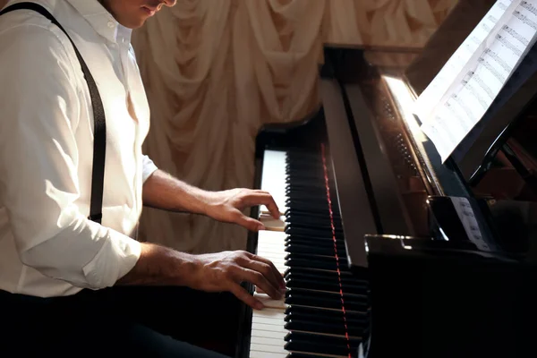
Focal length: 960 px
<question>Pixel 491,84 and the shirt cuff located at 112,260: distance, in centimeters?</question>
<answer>Around 86.2 centimeters.</answer>
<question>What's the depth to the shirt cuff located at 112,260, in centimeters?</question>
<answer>Around 196.6 centimeters.</answer>
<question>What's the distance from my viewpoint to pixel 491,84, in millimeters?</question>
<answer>Around 1990 millimeters.</answer>
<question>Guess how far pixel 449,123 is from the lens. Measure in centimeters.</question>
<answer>Around 208.5 centimeters.</answer>
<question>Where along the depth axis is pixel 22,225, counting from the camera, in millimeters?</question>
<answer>Around 1866 millimeters.</answer>
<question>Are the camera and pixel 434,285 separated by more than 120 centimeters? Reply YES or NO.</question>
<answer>YES.</answer>
